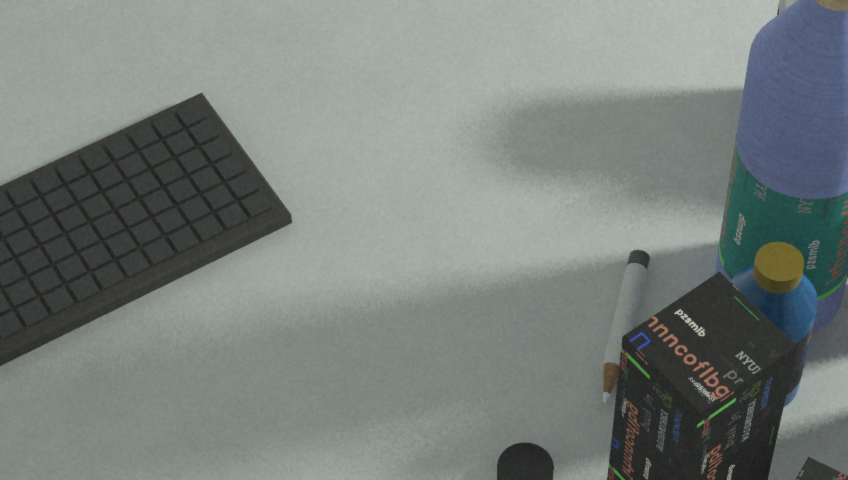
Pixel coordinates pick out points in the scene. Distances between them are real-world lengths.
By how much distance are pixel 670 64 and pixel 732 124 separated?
70 millimetres

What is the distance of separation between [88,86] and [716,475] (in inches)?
23.28

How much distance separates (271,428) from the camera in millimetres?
1491

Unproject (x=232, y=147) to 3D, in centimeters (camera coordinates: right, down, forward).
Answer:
(-13.5, -6.5, 161.2)

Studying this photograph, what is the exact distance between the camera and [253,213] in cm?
157.4

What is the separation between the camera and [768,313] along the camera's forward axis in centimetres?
141.5

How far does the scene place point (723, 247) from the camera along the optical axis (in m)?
1.503

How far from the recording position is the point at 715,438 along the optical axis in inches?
50.54

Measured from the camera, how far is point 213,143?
1.611 meters

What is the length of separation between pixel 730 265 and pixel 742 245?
1.27 inches

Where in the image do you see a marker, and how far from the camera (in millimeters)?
(624, 316), 1523 millimeters

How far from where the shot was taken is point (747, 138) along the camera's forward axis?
1399 millimetres

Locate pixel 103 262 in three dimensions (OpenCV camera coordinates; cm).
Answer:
(-21.8, 1.5, 155.0)

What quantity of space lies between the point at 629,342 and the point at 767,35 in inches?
8.57

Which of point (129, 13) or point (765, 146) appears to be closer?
point (765, 146)

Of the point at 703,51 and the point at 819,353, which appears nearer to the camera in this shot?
the point at 819,353

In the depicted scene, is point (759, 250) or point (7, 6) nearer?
point (759, 250)

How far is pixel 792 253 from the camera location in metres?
1.408
